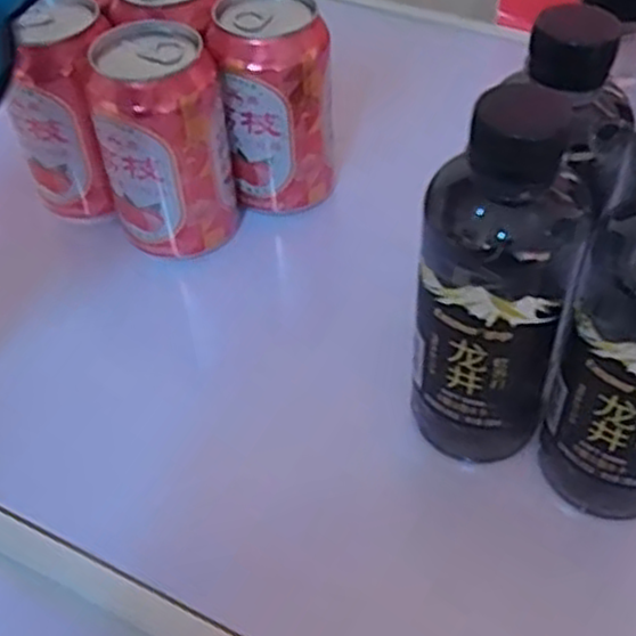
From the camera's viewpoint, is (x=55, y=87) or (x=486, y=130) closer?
(x=486, y=130)

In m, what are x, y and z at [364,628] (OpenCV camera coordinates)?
(0.034, 0.228, 0.613)

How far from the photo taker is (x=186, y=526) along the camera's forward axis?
0.60m

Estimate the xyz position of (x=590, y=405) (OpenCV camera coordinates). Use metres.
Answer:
(0.100, 0.032, 0.300)

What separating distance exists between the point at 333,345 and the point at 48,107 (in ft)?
0.77

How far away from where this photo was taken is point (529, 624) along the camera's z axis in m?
0.58

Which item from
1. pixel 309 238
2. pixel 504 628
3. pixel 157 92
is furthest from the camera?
pixel 504 628

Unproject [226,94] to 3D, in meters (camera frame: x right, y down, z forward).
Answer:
(-0.047, -0.115, 0.425)

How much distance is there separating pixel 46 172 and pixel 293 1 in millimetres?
165

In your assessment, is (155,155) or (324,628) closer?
(155,155)

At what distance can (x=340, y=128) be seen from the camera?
20.59 inches

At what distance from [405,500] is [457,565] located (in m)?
0.06

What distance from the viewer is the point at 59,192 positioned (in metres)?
0.47

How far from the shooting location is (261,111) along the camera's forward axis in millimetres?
425

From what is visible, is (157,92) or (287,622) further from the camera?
(287,622)

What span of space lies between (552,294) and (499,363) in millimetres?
36

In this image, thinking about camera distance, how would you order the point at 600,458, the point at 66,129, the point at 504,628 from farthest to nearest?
the point at 504,628 → the point at 66,129 → the point at 600,458

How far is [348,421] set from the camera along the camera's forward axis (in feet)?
1.93

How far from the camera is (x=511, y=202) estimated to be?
0.924 ft

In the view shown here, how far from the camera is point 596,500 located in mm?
345

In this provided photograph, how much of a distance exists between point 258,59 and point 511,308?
0.21 metres

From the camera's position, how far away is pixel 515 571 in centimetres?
59.0

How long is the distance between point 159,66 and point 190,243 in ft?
0.32
